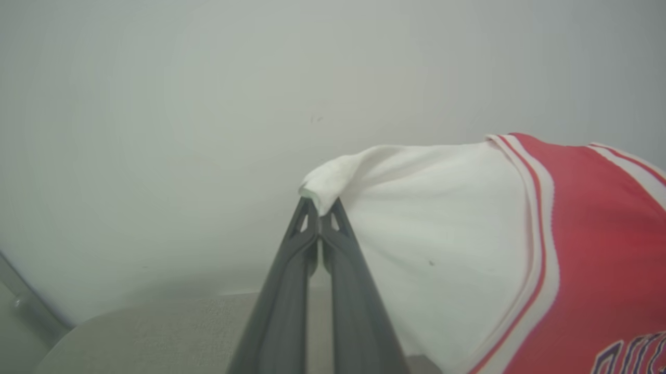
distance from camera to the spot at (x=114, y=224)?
50.8 cm
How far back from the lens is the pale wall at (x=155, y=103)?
40.9 cm
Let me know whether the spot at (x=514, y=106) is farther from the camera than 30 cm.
yes
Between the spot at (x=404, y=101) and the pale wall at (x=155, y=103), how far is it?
41.5 cm
